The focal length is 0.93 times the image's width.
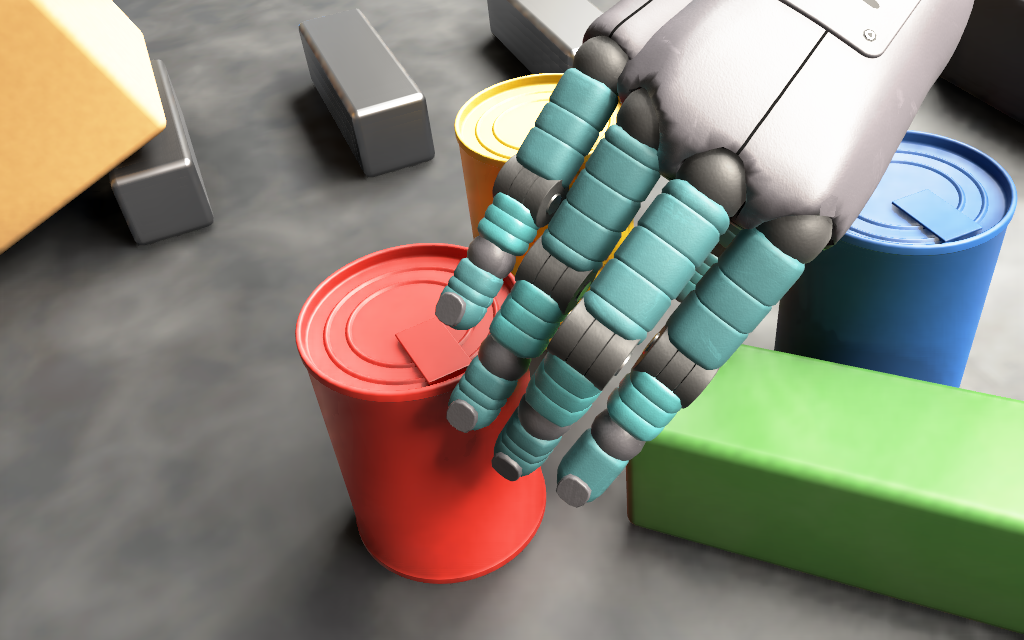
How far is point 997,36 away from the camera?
18.86 inches

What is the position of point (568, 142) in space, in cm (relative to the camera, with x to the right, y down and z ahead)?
(1.3, -4.2, 22.8)

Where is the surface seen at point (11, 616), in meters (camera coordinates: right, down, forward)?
(-0.168, 0.100, 0.323)

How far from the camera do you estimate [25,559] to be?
34.0cm

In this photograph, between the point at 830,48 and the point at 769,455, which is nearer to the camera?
the point at 830,48

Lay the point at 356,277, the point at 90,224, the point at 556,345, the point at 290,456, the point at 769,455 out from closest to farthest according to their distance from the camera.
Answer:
the point at 556,345
the point at 769,455
the point at 356,277
the point at 290,456
the point at 90,224

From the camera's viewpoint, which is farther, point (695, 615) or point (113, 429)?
point (113, 429)

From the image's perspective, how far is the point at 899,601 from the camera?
0.968ft

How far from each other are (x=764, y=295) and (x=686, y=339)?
20 mm

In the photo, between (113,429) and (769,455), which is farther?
(113,429)

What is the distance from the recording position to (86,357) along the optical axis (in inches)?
16.54

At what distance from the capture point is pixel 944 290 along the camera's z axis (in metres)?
0.293

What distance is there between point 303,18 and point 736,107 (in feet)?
1.732

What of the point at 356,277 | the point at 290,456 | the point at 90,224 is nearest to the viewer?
the point at 356,277

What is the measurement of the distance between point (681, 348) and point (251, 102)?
435mm

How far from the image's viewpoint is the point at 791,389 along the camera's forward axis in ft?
0.977

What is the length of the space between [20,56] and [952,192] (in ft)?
1.223

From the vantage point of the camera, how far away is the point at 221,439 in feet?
1.230

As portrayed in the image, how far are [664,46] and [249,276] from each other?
285 millimetres

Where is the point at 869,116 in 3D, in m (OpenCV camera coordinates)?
(0.081, -0.046, 0.216)

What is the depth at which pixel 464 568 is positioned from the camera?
0.312 metres

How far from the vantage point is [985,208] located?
11.69 inches

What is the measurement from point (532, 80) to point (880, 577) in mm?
224
